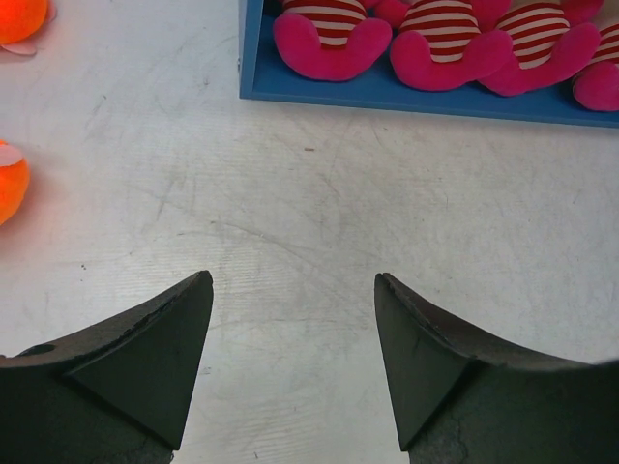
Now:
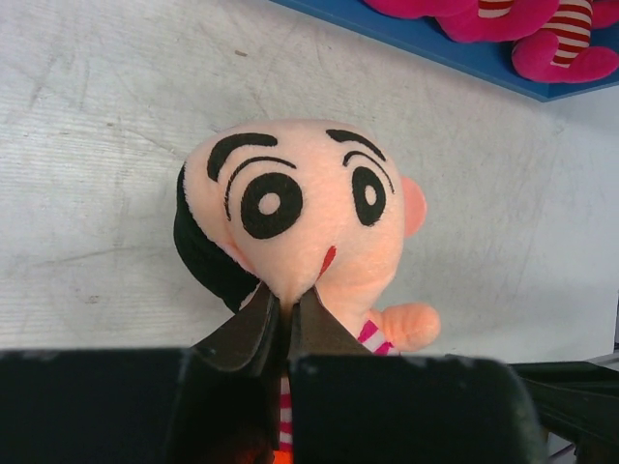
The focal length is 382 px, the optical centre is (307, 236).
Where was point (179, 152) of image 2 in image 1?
[267, 235]
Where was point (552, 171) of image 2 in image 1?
out of view
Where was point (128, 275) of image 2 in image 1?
[233, 347]
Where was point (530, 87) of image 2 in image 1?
[608, 118]
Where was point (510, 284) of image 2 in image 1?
out of view
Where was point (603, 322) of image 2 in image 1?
out of view
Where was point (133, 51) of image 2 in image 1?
[226, 165]
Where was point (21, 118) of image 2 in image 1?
[151, 227]
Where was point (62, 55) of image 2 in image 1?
[177, 178]
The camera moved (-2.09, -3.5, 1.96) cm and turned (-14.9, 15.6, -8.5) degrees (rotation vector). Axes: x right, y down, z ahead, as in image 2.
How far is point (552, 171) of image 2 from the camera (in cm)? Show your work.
In image 1: out of view, so can't triangulate
Estimated depth ≈ 54.9 cm
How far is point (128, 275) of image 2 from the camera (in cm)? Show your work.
In image 1: (233, 347)
Lens distortion: small
With the camera's turn undone = (233, 347) rotated by (14.9, -15.6, 8.5) degrees = (112, 229)
Shift in y = 229 - 275 = -46 px
Pixels from centre = 229 - 236 = -7 px
Depth = (focal length · move down - pixels from centre · move ahead) / shift = (382 · (-3.5) - (-7) · 1.96) / (-46) = (-1337 - (-13.72)) / (-46) = -1323.28 / (-46) = 28.8 cm
